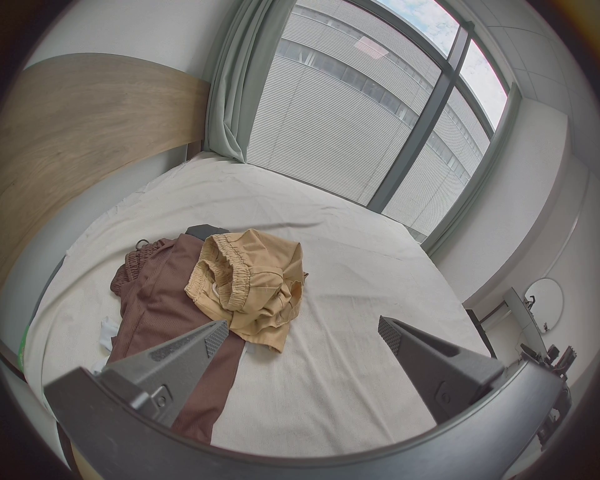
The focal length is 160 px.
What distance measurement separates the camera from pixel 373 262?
27.82 inches

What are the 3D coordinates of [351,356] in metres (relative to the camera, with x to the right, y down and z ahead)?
(0.128, 0.286, 0.338)

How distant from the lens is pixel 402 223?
1591 mm

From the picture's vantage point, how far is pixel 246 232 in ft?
1.24

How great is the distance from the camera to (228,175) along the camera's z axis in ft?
2.65

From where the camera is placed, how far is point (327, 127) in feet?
3.46

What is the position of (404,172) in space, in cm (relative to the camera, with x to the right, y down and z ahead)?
(93.7, -60.9, 122.9)

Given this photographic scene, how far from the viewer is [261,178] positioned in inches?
37.63

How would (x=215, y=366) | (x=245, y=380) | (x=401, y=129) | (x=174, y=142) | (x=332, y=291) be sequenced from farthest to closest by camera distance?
(x=401, y=129), (x=174, y=142), (x=332, y=291), (x=245, y=380), (x=215, y=366)

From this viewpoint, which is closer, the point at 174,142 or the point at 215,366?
the point at 215,366

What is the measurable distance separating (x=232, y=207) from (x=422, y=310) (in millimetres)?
904

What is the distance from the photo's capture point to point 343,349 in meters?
0.35

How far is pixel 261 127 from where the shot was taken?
99.3 centimetres

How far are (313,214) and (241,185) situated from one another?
1.320ft

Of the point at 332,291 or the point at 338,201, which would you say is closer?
the point at 332,291

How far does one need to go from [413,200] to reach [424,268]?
2.758ft

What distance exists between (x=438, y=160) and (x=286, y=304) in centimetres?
184.7

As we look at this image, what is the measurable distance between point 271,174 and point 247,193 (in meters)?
0.42

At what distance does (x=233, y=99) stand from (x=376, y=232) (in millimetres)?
1244

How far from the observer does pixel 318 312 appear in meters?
0.41

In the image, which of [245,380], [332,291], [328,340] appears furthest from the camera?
[332,291]

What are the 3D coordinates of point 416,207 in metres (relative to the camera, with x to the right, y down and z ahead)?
(1.243, -0.351, 1.470)
